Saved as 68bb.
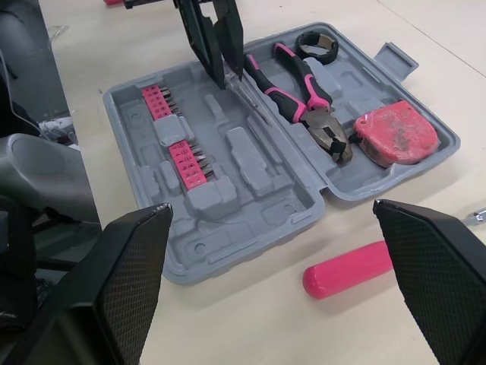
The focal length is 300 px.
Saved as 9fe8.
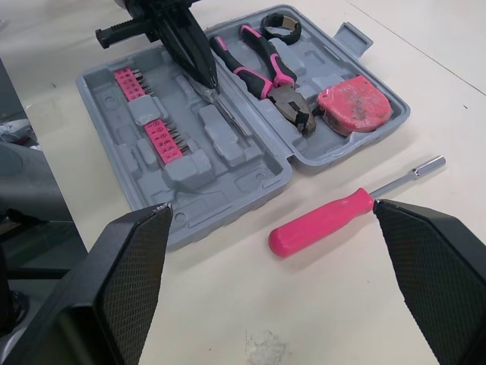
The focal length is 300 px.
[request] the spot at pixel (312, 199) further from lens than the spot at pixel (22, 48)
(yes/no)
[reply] No
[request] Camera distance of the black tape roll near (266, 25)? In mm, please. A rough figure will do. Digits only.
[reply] 323
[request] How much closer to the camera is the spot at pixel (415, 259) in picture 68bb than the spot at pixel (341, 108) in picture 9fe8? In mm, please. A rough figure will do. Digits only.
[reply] 180
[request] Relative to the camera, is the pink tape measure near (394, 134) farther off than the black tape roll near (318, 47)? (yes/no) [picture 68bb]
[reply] No
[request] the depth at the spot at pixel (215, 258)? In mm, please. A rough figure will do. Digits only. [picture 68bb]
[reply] 190
